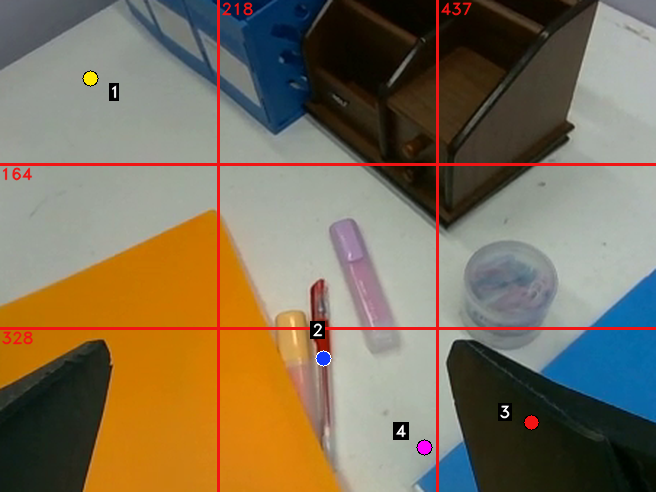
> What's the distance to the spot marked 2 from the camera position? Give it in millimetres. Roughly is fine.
422 mm.
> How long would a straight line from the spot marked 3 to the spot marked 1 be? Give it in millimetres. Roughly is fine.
675 mm.
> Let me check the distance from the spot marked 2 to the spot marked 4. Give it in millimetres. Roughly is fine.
93 mm.
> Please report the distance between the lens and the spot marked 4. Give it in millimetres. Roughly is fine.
383 mm.
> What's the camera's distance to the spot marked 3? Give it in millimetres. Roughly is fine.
103 mm.
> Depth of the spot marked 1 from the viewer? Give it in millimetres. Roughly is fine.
655 mm.
